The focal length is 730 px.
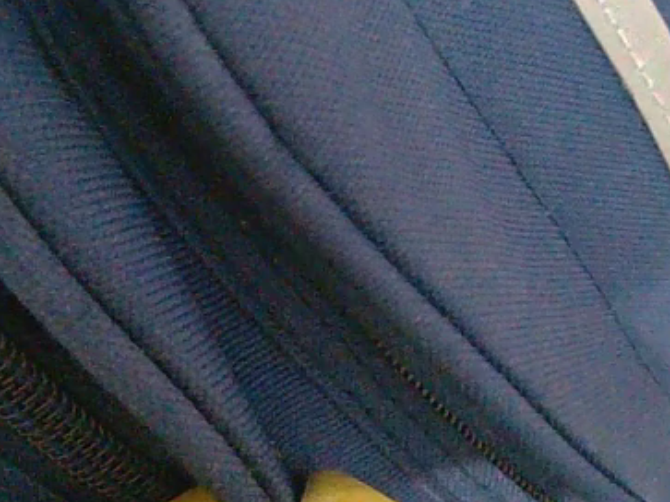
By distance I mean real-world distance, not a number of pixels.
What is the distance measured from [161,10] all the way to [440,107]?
0.038 m

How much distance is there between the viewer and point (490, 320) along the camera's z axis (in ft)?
0.295

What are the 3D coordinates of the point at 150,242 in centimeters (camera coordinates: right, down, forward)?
(-1.9, -0.1, 7.4)

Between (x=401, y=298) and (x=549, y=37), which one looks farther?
(x=549, y=37)

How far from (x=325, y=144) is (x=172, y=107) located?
1.6cm

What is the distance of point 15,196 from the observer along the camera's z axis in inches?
2.57

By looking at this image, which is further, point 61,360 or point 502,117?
point 502,117

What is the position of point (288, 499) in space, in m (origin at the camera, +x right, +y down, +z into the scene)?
(-0.005, 0.029, 0.083)

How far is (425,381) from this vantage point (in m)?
0.090

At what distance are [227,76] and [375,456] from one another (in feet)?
0.173

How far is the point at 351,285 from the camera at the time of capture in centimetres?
8.0

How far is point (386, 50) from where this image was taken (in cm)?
8.2

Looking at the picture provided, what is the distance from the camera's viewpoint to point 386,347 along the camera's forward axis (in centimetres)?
8.7

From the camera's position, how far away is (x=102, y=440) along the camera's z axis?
0.081 m

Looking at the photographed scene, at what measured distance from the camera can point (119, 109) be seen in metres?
0.070

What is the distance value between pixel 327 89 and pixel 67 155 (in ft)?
0.088

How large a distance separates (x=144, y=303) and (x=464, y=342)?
38 mm

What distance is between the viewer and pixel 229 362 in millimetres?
83

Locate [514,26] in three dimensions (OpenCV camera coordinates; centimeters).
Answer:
(2.4, -3.1, 10.1)

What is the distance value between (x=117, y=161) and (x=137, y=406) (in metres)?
0.025

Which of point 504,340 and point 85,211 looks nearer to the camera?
point 85,211
